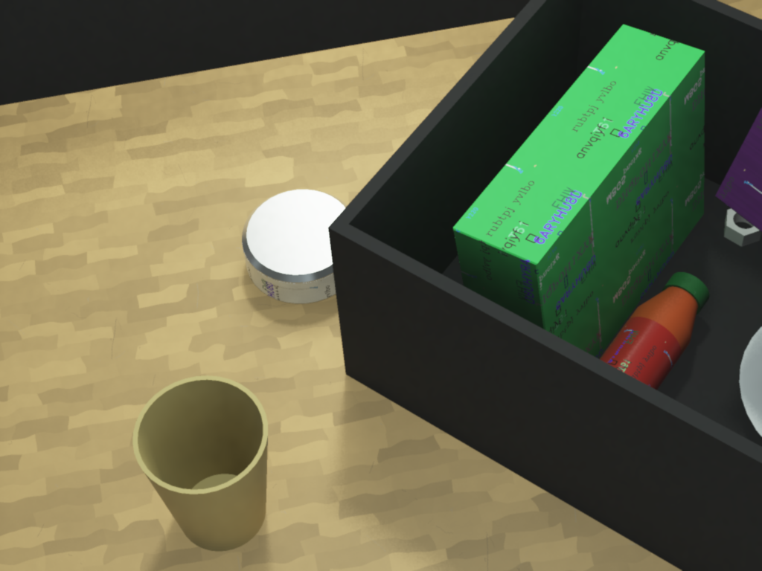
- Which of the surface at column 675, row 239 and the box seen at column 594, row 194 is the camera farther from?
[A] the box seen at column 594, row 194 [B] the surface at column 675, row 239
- B
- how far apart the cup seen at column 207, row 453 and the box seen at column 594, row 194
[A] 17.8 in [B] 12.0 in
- B
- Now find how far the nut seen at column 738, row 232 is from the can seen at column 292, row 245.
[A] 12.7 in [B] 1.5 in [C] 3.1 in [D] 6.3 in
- A
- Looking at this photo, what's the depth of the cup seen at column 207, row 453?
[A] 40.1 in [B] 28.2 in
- A
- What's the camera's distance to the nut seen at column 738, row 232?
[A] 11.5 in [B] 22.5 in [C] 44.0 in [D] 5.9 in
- C
